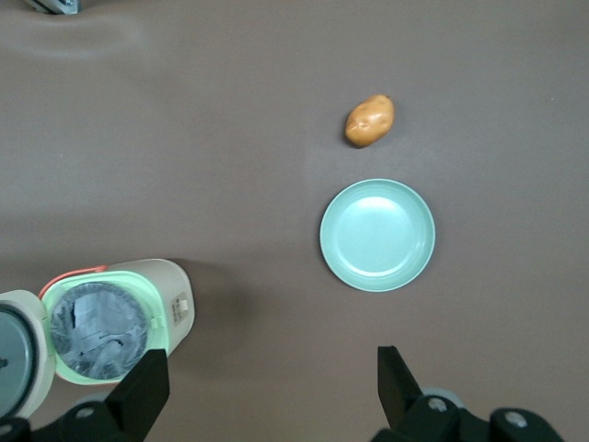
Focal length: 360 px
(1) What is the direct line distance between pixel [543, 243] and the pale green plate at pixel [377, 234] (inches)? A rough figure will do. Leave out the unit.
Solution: 12
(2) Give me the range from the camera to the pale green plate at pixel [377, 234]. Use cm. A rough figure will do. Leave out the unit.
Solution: 63
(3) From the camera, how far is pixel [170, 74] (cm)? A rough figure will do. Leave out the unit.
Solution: 64
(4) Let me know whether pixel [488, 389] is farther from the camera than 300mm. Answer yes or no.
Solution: Yes.
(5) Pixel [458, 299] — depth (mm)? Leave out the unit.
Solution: 639
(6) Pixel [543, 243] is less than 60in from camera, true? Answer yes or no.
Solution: Yes.
